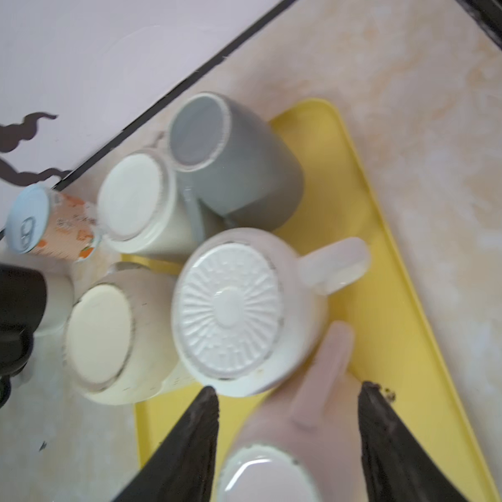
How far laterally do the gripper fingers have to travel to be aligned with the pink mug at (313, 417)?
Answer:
right by 1.5 cm
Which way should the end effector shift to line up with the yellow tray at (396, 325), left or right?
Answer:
right
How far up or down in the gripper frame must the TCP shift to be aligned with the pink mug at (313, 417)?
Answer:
down by 4.6 cm
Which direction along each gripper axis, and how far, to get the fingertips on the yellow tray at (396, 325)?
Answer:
right by 8.3 cm, down by 5.9 cm, forward by 9.5 cm
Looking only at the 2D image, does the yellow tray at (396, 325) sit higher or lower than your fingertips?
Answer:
higher
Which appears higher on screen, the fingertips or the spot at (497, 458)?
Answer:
the fingertips
